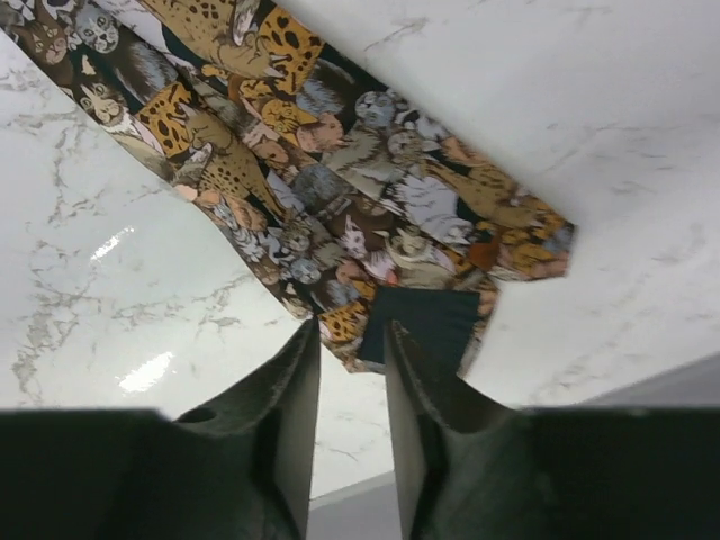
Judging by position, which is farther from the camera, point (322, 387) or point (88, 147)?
point (322, 387)

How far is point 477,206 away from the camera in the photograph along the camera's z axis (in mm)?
159

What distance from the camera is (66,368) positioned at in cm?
22.9

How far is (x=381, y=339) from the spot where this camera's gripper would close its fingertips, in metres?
0.048

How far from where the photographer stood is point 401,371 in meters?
0.100

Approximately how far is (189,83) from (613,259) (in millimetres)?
175

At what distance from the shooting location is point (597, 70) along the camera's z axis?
141 millimetres

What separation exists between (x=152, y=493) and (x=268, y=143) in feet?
0.443

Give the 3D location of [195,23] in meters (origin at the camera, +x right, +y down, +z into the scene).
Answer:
(-0.049, -0.075, 0.132)

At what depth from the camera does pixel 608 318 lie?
0.198m

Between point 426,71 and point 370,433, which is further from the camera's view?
point 370,433

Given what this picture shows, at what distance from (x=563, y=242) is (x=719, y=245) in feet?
0.228

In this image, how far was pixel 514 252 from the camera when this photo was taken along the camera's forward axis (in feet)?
0.545

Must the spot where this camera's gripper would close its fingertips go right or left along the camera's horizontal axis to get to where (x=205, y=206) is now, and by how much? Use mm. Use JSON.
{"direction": "left", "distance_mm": 55}

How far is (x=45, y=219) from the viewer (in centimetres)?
17.9

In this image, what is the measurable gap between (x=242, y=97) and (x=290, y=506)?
0.399 feet

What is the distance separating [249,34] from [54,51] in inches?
2.55

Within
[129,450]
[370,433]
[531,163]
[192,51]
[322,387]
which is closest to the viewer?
[129,450]

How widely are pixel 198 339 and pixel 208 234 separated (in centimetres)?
6.1

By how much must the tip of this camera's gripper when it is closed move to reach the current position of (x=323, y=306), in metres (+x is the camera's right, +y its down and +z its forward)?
(-0.013, -0.006, 0.039)

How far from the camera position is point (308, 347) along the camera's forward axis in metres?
0.118

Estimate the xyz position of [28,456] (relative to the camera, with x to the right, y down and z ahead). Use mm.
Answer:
(-25, 14, 33)

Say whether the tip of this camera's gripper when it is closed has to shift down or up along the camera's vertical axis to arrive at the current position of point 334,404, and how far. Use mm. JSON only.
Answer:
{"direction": "down", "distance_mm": 51}

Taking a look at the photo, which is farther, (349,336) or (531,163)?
(349,336)

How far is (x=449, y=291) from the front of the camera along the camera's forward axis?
0.601 feet

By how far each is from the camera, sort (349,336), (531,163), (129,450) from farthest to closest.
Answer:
(349,336)
(531,163)
(129,450)

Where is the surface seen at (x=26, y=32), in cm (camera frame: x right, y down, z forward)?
(-10.5, -7.6, 13.9)
